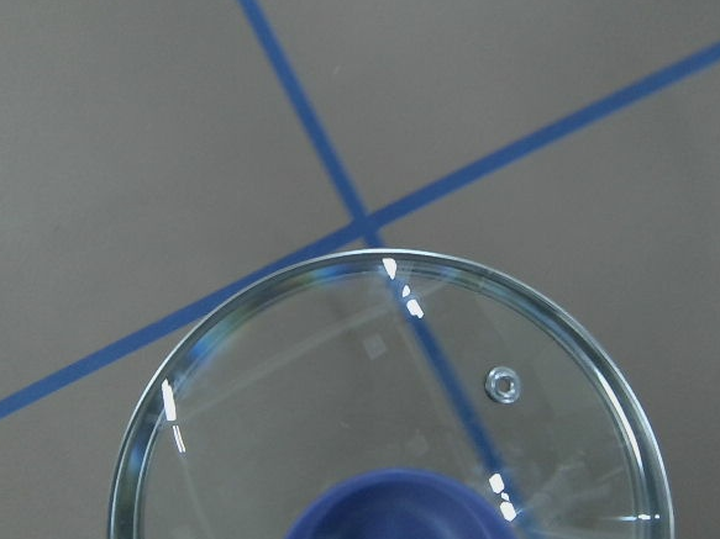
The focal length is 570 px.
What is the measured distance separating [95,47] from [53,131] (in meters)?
0.056

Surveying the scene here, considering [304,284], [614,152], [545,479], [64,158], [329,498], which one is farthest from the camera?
[64,158]

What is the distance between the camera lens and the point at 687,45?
313mm

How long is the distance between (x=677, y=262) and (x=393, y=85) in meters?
0.183

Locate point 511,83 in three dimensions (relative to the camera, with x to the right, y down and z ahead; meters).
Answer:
(0.084, -0.103, 0.319)

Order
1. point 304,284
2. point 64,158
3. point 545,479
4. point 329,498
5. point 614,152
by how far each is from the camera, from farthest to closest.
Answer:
point 64,158, point 614,152, point 545,479, point 304,284, point 329,498

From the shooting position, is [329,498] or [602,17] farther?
[602,17]

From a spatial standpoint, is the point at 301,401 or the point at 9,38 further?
the point at 9,38

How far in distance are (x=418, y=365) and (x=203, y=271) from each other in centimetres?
13.3

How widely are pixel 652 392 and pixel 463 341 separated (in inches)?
4.25

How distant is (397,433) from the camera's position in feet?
0.994

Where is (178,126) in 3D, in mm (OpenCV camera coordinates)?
(-105, -83, 333)

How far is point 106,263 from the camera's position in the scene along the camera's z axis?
0.333 meters

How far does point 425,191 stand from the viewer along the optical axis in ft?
1.054

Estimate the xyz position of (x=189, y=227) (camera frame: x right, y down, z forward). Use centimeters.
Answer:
(-9.8, -2.4, 33.0)

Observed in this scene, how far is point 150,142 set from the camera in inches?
13.13

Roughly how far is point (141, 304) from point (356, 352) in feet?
0.425

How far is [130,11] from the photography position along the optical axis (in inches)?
13.28

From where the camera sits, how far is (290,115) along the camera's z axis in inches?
12.91

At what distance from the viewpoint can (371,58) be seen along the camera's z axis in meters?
0.326

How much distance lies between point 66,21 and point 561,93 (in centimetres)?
29.1

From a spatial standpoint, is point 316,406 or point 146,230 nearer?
point 316,406

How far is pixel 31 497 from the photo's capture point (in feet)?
1.092
